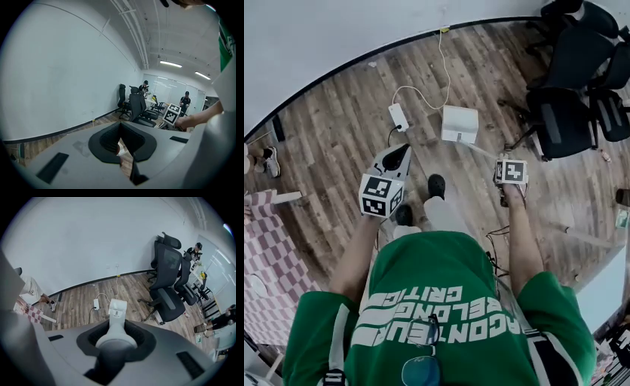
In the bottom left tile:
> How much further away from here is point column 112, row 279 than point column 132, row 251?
401 mm.
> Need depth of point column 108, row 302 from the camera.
1064 mm.
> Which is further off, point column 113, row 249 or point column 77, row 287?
Point column 77, row 287.
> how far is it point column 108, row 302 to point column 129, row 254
1120 mm.
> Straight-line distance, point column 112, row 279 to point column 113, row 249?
716 mm.
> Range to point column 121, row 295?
1167 mm.
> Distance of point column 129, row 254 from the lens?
1083 mm.
